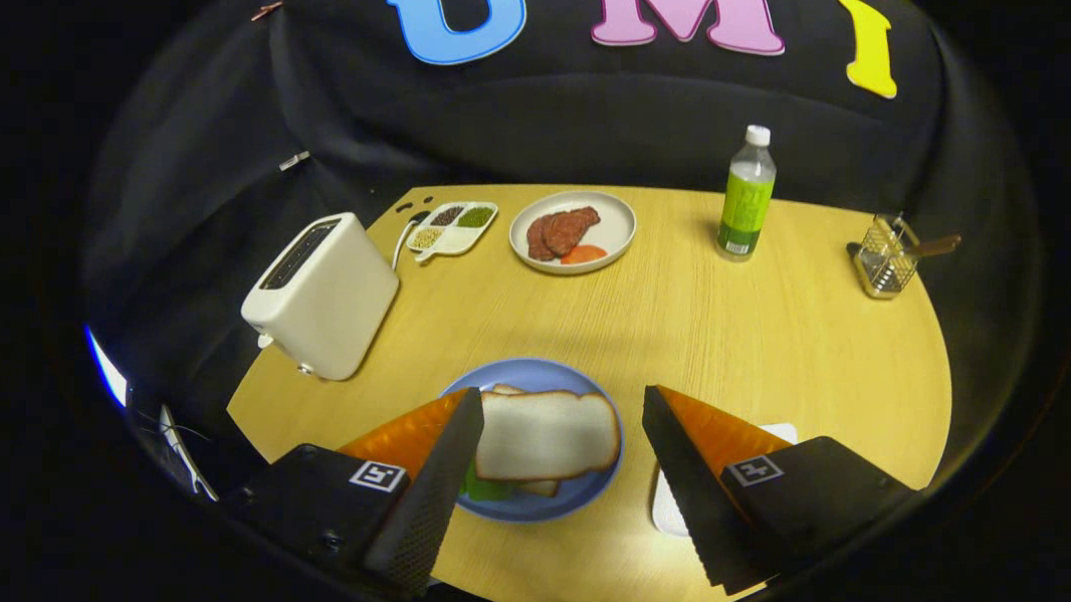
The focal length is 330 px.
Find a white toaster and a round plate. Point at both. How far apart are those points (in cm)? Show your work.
White toaster: pixel (317, 302), depth: about 30.5 cm
Round plate: pixel (612, 233), depth: about 51.8 cm
Difference across the image: about 38.1 cm
Depth difference = 51.8 - 30.5 = 21.3 cm
Straight-line distance = sqrt(difference across the image^2 + depth difference^2) = sqrt(38.1^2 + 21.3^2) = 43.6 cm
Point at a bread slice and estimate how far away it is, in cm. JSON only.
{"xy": [550, 434], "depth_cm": 26.3}
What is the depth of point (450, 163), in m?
0.747
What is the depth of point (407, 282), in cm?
50.0
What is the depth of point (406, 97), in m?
0.611
